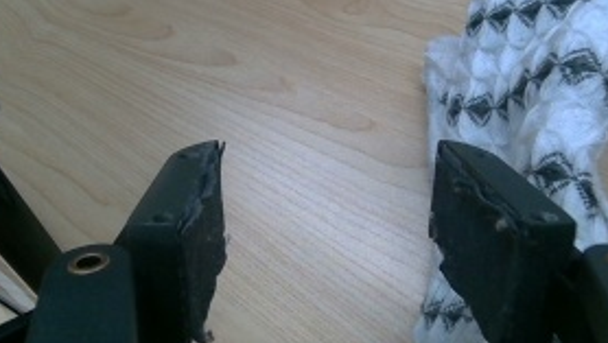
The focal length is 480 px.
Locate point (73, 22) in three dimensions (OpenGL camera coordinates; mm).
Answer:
(-145, 93, -289)

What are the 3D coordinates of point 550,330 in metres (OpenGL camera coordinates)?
(0.039, -0.025, -0.077)

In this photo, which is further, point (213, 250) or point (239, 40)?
point (239, 40)

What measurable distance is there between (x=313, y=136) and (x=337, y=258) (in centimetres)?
5.6

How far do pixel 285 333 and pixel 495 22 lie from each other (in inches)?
5.24

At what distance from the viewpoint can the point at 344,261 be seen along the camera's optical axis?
7.09 inches

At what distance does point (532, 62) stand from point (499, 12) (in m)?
0.03

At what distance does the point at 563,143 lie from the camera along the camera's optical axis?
0.12 meters

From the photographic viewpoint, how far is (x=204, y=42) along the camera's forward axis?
9.94 inches

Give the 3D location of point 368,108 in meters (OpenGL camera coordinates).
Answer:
(0.028, 0.028, -0.208)

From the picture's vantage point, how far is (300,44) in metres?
0.23

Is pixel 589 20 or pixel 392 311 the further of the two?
pixel 392 311

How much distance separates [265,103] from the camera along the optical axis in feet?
0.73

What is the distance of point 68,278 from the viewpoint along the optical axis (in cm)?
6.4

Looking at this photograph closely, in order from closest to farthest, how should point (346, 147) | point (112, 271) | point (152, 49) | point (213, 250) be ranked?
point (112, 271) → point (213, 250) → point (346, 147) → point (152, 49)

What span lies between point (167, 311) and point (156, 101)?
184 millimetres

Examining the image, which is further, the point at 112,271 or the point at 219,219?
the point at 219,219

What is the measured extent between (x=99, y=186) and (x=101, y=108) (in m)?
0.05

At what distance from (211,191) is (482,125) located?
107 millimetres

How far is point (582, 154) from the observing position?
115 millimetres

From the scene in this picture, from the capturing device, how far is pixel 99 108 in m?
0.25

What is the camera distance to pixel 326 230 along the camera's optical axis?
187mm

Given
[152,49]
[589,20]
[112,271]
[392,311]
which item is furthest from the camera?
[152,49]
